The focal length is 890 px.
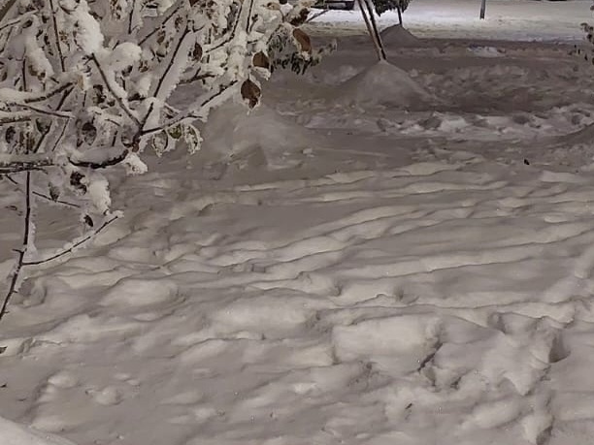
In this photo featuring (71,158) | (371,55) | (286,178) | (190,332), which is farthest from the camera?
(371,55)

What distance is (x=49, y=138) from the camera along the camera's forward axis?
2.79m

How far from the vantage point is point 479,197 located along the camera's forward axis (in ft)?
21.2

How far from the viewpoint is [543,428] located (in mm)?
3542

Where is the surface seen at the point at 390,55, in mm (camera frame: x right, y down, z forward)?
(1482, -2659, 14265)

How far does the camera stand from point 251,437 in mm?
3412

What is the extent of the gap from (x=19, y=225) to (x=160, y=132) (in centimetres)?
342

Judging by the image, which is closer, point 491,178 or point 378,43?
point 491,178

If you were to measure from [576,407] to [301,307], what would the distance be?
55.9 inches

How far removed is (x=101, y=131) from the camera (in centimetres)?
253

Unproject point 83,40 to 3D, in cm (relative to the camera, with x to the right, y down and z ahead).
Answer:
(-52, -45, 216)

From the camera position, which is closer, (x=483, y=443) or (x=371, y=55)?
(x=483, y=443)

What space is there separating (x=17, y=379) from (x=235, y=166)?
12.4ft

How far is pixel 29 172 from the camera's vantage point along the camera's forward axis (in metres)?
2.76

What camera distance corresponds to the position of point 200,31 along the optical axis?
255 centimetres

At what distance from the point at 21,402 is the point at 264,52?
1.82 meters

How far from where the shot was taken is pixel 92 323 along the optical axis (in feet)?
14.1

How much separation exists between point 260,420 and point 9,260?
2.24 meters

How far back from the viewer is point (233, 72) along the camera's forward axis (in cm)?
270

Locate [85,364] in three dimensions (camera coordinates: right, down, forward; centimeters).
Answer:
(-95, 63, 394)

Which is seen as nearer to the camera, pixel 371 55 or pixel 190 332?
pixel 190 332

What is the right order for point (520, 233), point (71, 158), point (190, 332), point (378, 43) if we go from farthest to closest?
point (378, 43)
point (520, 233)
point (190, 332)
point (71, 158)

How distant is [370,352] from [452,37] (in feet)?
47.7
